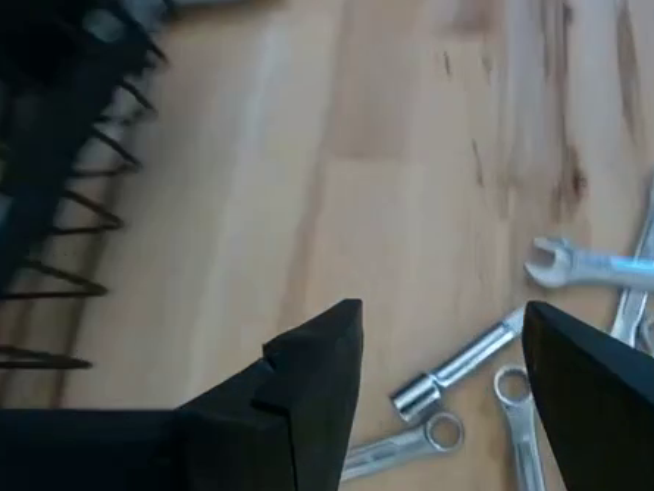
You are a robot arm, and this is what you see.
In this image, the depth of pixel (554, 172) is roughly 22.4 cm.
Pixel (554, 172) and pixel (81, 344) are 25.5 cm apart.
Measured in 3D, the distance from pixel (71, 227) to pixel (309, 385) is 26.1 cm.
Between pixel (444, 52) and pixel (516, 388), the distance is 18.7 cm.
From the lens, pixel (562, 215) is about 21.6 cm away.
